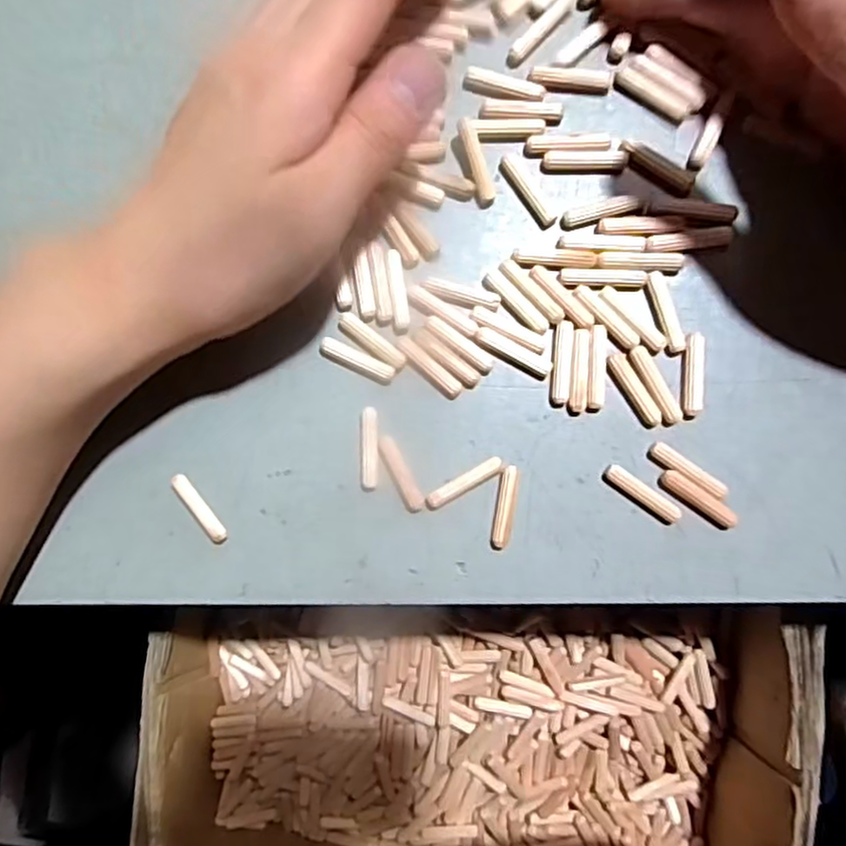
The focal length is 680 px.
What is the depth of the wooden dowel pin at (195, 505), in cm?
25.3
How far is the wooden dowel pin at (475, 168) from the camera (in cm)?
24.3
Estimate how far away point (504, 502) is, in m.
0.241
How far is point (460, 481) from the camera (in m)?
0.243
